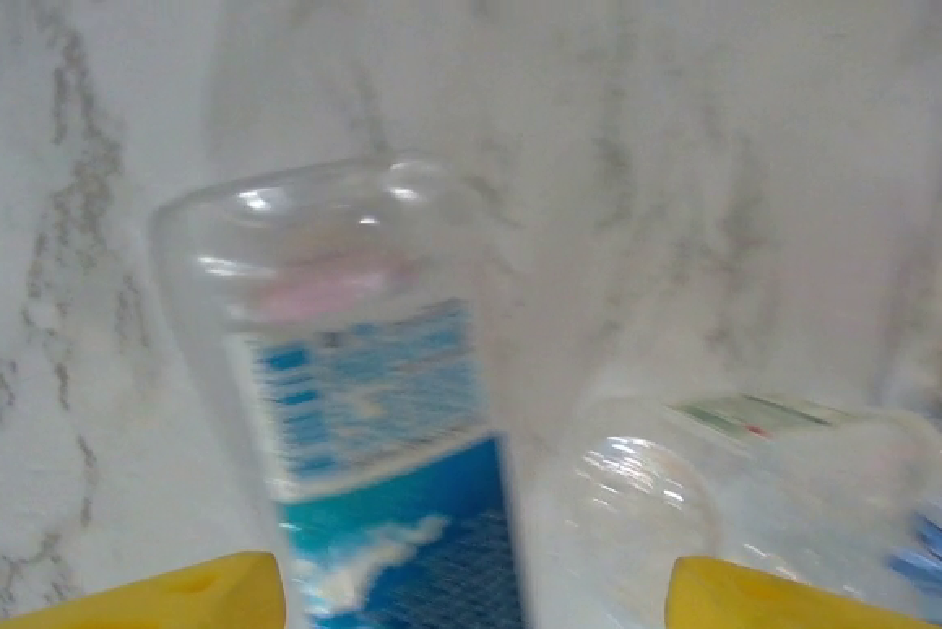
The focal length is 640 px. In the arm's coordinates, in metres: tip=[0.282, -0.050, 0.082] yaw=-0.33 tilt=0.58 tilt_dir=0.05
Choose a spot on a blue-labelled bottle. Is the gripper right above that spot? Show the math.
Blue-labelled bottle: at (382, 538)
Going straight down, the gripper lands at: (411, 520)
Offset right in the picture ≈ -0.006 m
Offset up in the picture ≈ -0.002 m
Picture right, in the arm's axes = (cos(yaw), sin(yaw)) = (cos(-0.33), sin(-0.33)) = (0.946, -0.324)
Picture up, in the arm's axes = (-sin(yaw), cos(yaw)) = (0.324, 0.946)
Move = offset right × picture right + offset up × picture up = -0.006 × (0.946, -0.324) + (-0.002) × (0.324, 0.946) = (-0.006, 0.000) m
Target = tip + move = (0.282, -0.050) + (-0.006, 0.000) = (0.276, -0.050) m
Distance to move = √((-0.006)² + 0.000²) = 0.006 m
Lined up (within 0.02 m)? 0.006 < 0.02, so yes
